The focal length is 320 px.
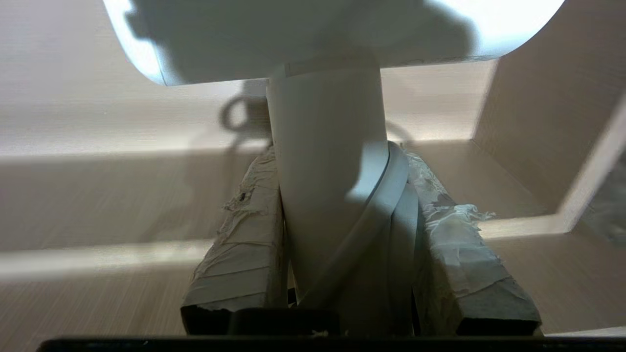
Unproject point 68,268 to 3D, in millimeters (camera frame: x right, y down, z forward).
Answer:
(-158, 57, 200)

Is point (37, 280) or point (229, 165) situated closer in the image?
point (37, 280)

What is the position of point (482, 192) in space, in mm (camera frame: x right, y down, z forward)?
(138, 11, 258)

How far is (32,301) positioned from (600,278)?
1.178 feet

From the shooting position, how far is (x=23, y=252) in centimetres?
20.5

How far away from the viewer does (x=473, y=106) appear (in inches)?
11.82

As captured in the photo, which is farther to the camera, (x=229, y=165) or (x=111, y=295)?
(x=229, y=165)

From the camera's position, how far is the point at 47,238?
214 millimetres

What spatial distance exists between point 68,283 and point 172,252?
0.062 metres

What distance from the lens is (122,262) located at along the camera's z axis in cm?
20.6

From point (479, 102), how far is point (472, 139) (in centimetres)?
3.6

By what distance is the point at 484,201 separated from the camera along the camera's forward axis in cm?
25.1

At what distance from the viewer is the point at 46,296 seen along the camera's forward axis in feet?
0.617

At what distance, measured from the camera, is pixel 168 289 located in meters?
0.196

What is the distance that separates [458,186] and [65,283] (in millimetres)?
292

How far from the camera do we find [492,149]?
0.949ft
